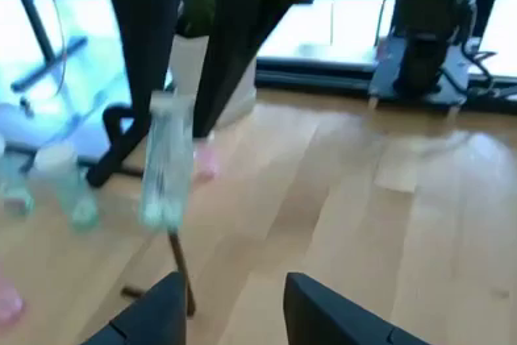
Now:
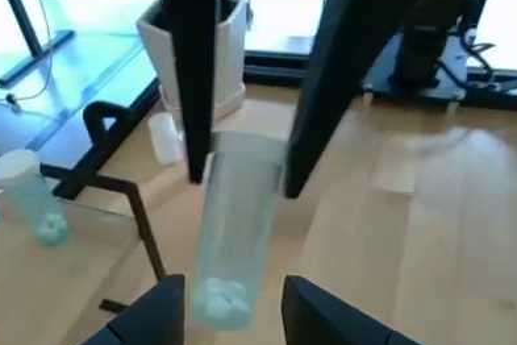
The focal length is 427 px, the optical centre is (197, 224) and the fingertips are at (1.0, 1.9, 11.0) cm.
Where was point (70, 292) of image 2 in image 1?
[99, 273]
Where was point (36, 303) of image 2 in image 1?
[71, 280]
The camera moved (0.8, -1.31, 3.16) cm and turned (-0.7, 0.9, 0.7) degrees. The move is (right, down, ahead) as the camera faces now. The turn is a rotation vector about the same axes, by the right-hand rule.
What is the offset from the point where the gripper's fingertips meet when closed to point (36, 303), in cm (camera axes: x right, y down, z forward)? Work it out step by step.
Match in image 1: (71, 280)
Lens distortion: small
Corrected for the turn = (71, 280) rotated by (0.7, -0.9, -0.7) degrees = (65, 277)
Shift in x = 65 - 36 = 29 px
Pixels from centre = 65 - 197 = -132 px
Depth = (focal length · move right - pixels from centre · move ahead) / shift = (427 · 0.8 - (-132) · 3.16) / 29 = (341.6 - (-417.12)) / 29 = 758.72 / 29 = 26.2 cm
Right of the camera = (x - centre x) · depth / focal length = (36 - 197) · 26.2 / 427 = -9.9 cm
Down from the camera = (y - centre y) · depth / focal length = (303 - 224) · 26.2 / 427 = 4.8 cm
From the fingertips = (right, down, depth) - fingertips = (-9.9, 4.8, 26.2) - (1.0, 1.9, 11.0) = (-10.9, 2.9, 15.2) cm
Would the fingertips close on that exact spot? no
